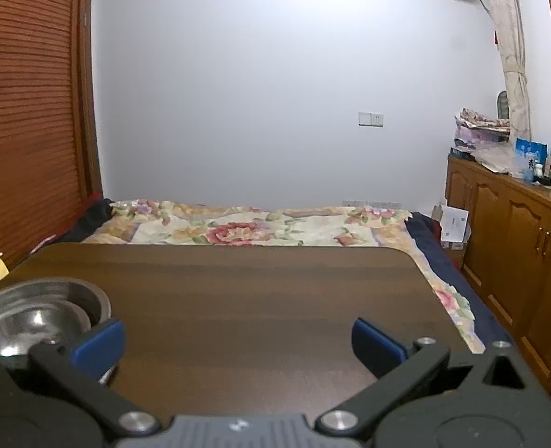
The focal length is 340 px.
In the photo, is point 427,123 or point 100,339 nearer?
point 100,339

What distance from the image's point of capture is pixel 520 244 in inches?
51.06

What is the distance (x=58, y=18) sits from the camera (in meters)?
1.001

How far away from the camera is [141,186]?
92.35 inches

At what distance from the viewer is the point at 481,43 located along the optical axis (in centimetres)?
187.0

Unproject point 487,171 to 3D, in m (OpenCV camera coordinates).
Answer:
(1.175, -0.293, 1.612)

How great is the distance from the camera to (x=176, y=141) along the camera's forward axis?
88.02 inches

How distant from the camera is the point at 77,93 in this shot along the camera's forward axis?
1.215 m

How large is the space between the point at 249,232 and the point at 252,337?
1.019 m

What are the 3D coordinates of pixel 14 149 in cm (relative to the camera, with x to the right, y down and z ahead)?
(-87.1, -26.6, 89.2)

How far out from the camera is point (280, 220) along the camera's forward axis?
1485 mm

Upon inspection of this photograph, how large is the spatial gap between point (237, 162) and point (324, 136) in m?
0.605

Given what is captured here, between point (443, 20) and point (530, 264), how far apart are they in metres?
1.702

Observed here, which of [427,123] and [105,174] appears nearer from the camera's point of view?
[427,123]

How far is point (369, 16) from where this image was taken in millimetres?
1910

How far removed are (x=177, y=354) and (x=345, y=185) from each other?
2074mm

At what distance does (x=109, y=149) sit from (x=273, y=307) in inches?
91.52

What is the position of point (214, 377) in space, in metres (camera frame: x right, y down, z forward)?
(-0.053, 0.139, 0.287)

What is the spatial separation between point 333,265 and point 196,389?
0.291 metres

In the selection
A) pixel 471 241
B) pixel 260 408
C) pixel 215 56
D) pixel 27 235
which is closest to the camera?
pixel 260 408

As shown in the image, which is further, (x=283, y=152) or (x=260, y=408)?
(x=283, y=152)

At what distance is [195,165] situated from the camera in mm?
2281

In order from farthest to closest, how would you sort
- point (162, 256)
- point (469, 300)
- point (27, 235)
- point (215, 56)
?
point (215, 56) > point (27, 235) > point (469, 300) > point (162, 256)
